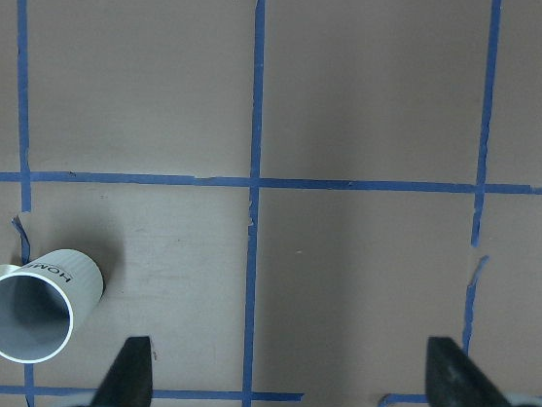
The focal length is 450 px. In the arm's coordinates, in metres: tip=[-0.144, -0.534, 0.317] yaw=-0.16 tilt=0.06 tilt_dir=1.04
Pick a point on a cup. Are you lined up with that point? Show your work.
Cup: pixel (30, 307)
Where the gripper would land: (258, 223)
Error right in the image ≈ -0.235 m
Error up in the image ≈ -0.079 m
Image right, in the arm's axes = (cos(yaw), sin(yaw)) = (cos(-0.16), sin(-0.16)) = (0.987, -0.159)
Image up, in the arm's axes = (-sin(yaw), cos(yaw)) = (0.159, 0.987)
Move = error right * image right + error up * image up = -0.235 * (0.987, -0.159) + (-0.079) * (0.159, 0.987) = (-0.245, -0.041) m
Goal = tip + move = (-0.144, -0.534) + (-0.245, -0.041) = (-0.389, -0.575) m
Length of the move = sqrt((-0.245)^2 + (-0.041)^2) = 0.248 m
Lined up (within 0.02 m)? 0.248 >= 0.02, so no
